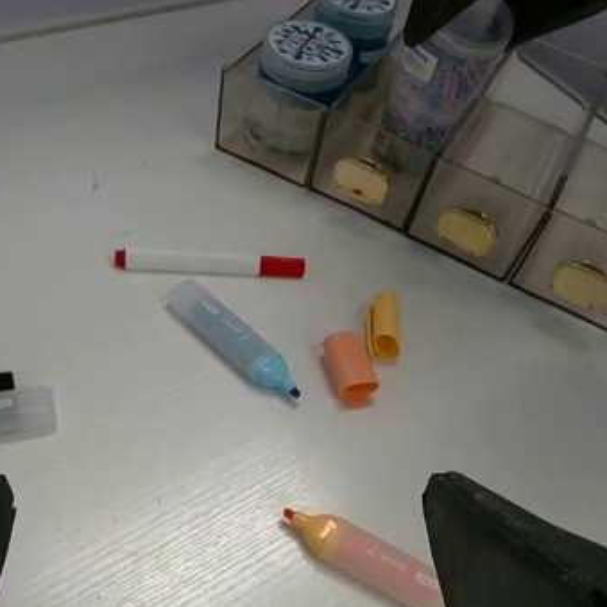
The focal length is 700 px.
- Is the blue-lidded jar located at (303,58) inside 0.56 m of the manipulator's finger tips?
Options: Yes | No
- Yes
